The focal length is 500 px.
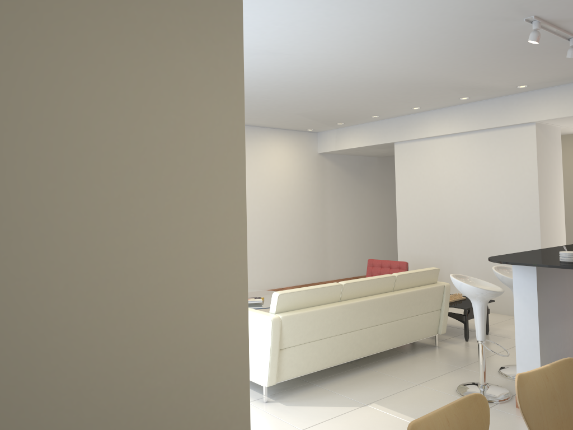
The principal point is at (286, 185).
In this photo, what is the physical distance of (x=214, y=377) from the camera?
2.00 metres

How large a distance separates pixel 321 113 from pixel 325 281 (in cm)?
380

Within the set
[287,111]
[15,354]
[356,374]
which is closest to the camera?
[15,354]

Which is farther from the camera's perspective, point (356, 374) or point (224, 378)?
point (356, 374)

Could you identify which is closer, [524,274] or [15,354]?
[15,354]

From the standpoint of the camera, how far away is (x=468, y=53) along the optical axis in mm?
5125

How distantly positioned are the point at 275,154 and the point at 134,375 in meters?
7.95

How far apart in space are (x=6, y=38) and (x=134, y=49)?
0.42m

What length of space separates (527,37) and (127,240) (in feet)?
14.3

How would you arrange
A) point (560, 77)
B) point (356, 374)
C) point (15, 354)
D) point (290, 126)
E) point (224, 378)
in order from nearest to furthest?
point (15, 354) → point (224, 378) → point (356, 374) → point (560, 77) → point (290, 126)

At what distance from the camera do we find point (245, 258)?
2.12m

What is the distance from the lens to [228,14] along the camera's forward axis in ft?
6.96

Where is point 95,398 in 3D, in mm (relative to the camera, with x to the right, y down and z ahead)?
(-655, 733, 1704)

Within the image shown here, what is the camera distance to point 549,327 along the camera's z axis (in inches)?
156

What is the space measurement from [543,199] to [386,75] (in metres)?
3.03

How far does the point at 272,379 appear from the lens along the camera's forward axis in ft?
13.6

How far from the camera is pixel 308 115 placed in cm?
836

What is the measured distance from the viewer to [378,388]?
4466 millimetres

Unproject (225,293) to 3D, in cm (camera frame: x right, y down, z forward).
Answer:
(-25, 44, 205)

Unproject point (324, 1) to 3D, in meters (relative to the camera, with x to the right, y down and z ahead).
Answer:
(0.29, -1.39, 3.76)

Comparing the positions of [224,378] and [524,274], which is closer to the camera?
[224,378]

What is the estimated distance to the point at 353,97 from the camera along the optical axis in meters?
7.10

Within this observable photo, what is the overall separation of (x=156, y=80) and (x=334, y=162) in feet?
29.0
